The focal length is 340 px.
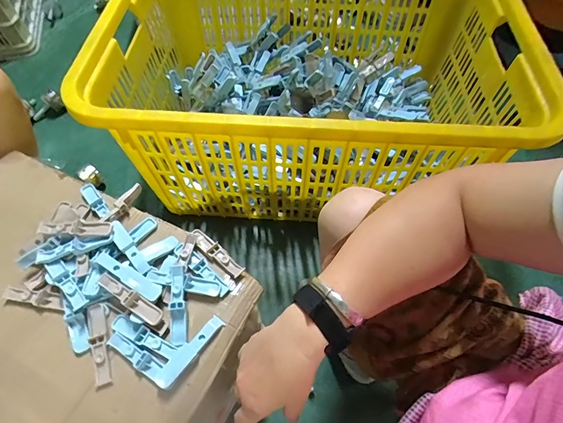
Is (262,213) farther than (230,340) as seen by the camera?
Yes

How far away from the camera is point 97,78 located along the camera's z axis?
2.070ft

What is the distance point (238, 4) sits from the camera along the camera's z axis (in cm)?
99.7

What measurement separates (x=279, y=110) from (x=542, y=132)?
20.35 inches

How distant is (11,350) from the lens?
0.441 metres

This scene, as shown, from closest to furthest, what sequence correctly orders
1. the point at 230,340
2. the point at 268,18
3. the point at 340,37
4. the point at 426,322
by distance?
the point at 426,322, the point at 230,340, the point at 268,18, the point at 340,37

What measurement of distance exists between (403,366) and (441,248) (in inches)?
6.75

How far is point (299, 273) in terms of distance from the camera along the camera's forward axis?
2.702 feet

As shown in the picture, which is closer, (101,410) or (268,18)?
(101,410)

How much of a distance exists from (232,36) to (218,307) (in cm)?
92.1

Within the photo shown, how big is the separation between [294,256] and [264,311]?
15.2 centimetres

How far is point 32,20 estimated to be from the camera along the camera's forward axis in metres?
1.417

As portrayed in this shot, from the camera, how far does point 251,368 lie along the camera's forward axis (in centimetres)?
32.4

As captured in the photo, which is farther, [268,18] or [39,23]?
[39,23]

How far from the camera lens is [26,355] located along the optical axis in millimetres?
439

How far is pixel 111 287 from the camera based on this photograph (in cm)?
44.7

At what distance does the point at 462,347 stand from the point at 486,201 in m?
0.164

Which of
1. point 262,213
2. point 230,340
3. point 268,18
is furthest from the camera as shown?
point 268,18

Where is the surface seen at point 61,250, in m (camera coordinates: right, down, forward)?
(-0.303, 0.053, 0.473)

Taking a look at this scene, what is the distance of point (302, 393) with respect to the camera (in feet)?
1.021

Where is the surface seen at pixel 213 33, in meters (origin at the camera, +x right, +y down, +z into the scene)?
(-0.210, -0.550, 1.065)

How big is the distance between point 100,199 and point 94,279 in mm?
141

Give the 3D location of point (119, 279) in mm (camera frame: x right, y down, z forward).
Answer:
(-213, 90, 452)
